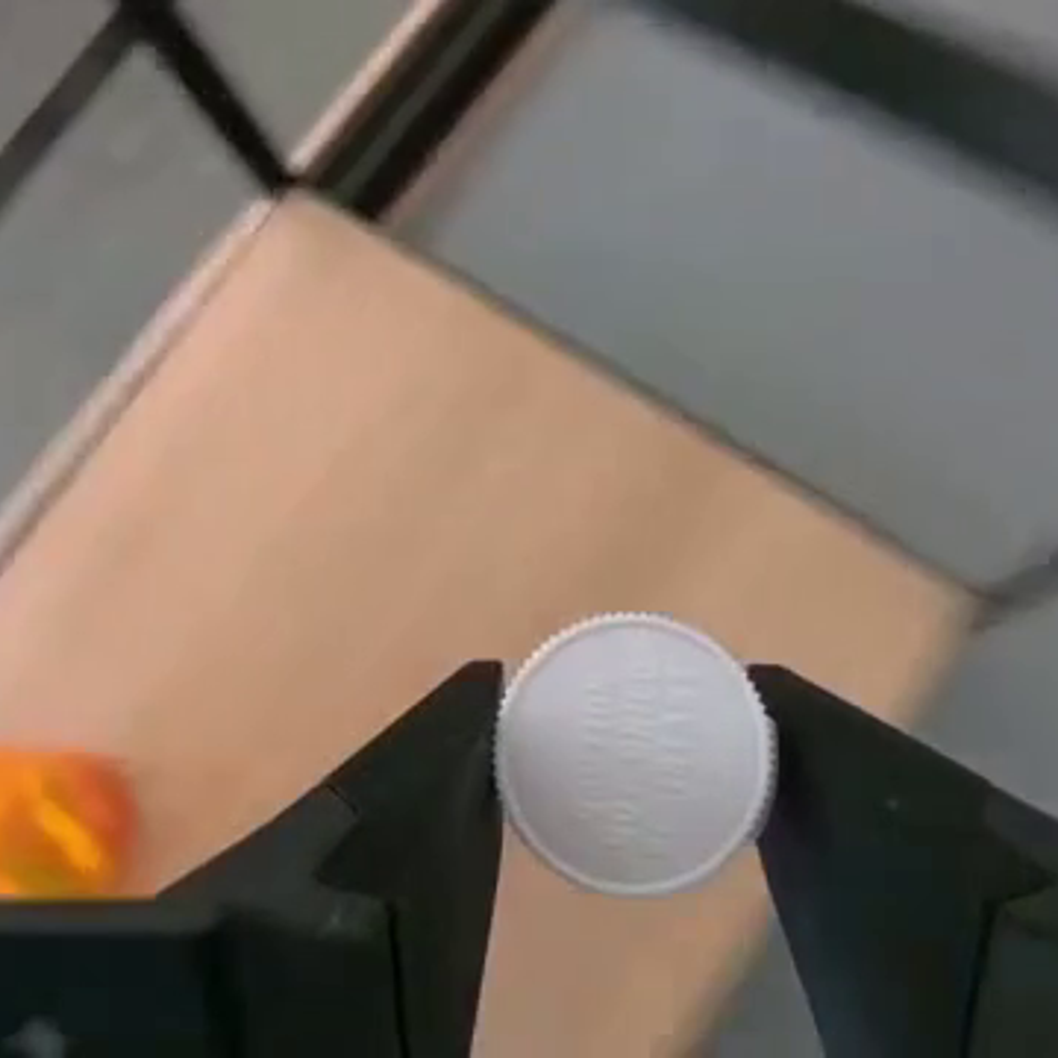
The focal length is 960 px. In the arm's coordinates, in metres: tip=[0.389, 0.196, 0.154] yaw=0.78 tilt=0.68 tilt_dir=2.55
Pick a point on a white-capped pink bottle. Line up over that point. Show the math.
White-capped pink bottle: pixel (633, 747)
Where the gripper would land: (628, 703)
Offset right in the picture ≈ 0.003 m
Offset up in the picture ≈ -0.007 m
Picture right, in the arm's axes = (cos(yaw), sin(yaw)) = (cos(0.78), sin(0.78)) = (0.711, 0.703)
Picture up, in the arm's axes = (-sin(yaw), cos(yaw)) = (-0.703, 0.711)
Move = offset right × picture right + offset up × picture up = 0.003 × (0.711, 0.703) + (-0.007) × (-0.703, 0.711) = (0.007, -0.003) m
Goal = tip + move = (0.389, 0.196) + (0.007, -0.003) = (0.396, 0.193) m
Length of the move = √(0.007² + (-0.003)²) = 0.008 m
Lined up before the move (within 0.02 m)? 0.008 < 0.02, so yes
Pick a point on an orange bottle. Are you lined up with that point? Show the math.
Orange bottle: pixel (4, 818)
Where the gripper would land: (628, 703)
Offset right in the picture ≈ -0.124 m
Offset up in the picture ≈ -0.010 m
Picture right, in the arm's axes = (cos(yaw), sin(yaw)) = (cos(0.78), sin(0.78)) = (0.711, 0.703)
Picture up, in the arm's axes = (-sin(yaw), cos(yaw)) = (-0.703, 0.711)
Move = offset right × picture right + offset up × picture up = -0.124 × (0.711, 0.703) + (-0.010) × (-0.703, 0.711) = (-0.081, -0.094) m
Goal = tip + move = (0.389, 0.196) + (-0.081, -0.094) = (0.308, 0.102) m
Length of the move = √((-0.081)² + (-0.094)²) = 0.124 m
Lined up (within 0.02 m)? 0.124 ≥ 0.02, so no
